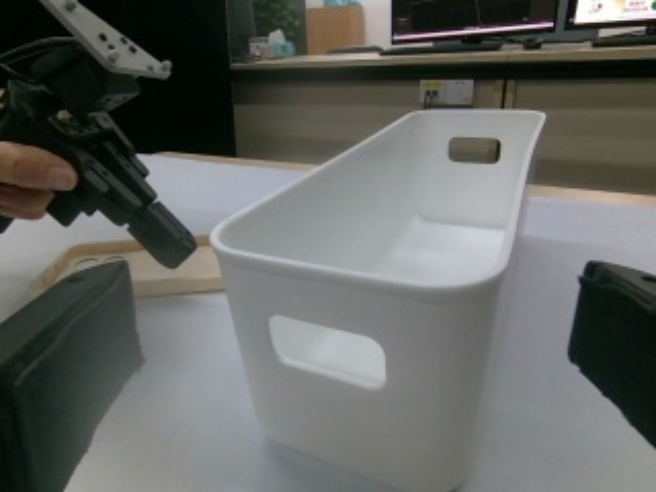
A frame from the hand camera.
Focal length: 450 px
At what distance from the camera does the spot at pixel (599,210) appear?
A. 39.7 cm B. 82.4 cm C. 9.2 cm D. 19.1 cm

A

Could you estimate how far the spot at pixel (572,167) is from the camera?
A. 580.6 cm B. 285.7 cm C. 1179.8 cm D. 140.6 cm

D

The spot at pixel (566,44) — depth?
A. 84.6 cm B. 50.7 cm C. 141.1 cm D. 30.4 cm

C

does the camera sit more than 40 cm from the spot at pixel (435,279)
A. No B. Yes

A

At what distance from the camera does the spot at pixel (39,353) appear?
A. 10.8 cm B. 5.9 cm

B

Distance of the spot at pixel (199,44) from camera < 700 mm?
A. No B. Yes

A

